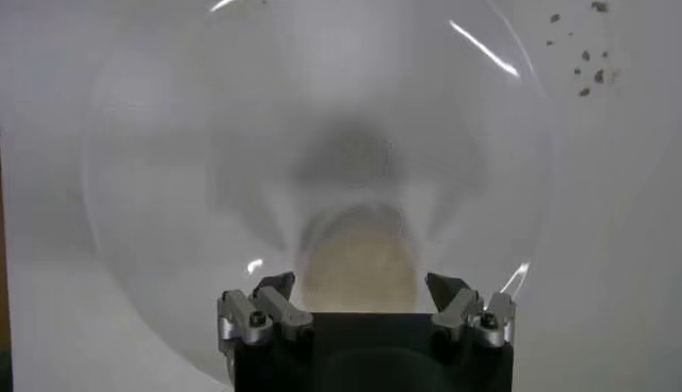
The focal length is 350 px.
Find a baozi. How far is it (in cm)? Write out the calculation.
Pixel: (357, 261)
Edge pixels: (306, 269), (413, 269)
Size in the image = 413 - 306 = 107 px
Actual size: about 8.1 cm
Distance from the camera = focal length * actual size / size in the image = 350 * 8.1 / 107 = 26.5 cm
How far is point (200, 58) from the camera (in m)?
0.239
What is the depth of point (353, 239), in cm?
26.2
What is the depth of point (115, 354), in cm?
24.6
